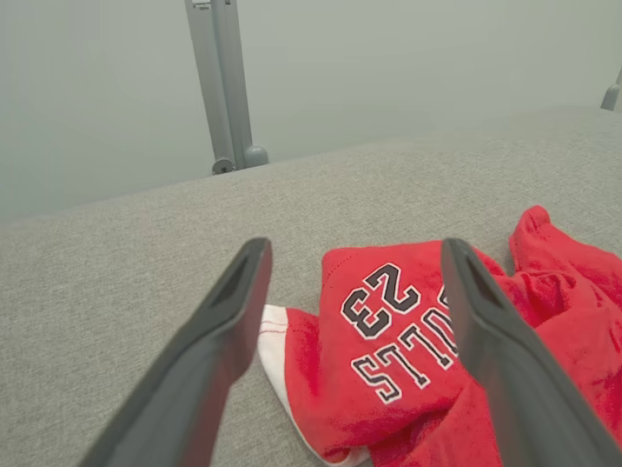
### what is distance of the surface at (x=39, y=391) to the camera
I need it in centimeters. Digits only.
22.0

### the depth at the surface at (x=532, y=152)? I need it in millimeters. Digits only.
441

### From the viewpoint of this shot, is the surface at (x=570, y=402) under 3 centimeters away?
No.

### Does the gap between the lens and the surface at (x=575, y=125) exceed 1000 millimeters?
No.

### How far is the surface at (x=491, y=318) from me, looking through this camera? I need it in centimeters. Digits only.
8.1

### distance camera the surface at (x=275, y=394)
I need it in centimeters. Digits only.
21.7

